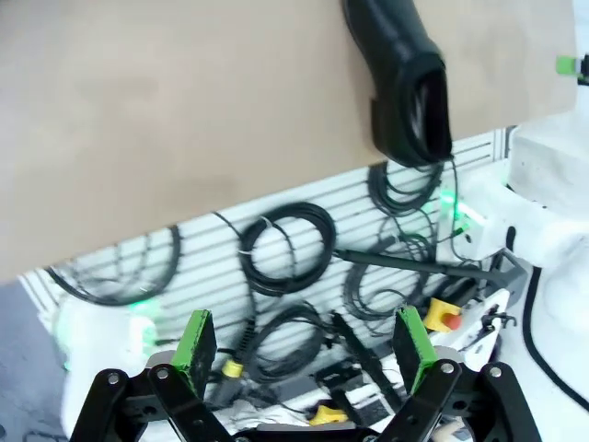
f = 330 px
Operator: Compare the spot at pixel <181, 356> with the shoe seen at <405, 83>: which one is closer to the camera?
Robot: I'd say the spot at pixel <181, 356>.
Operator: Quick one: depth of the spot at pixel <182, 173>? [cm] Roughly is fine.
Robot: Roughly 33 cm from the viewpoint.
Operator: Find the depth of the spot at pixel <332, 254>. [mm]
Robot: About 607 mm from the camera.
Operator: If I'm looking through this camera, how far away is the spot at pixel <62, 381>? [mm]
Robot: 1398 mm.
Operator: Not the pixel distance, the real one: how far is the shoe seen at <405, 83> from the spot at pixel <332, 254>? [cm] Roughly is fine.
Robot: Roughly 38 cm in a straight line.
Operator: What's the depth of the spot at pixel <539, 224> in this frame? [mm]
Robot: Approximately 502 mm.
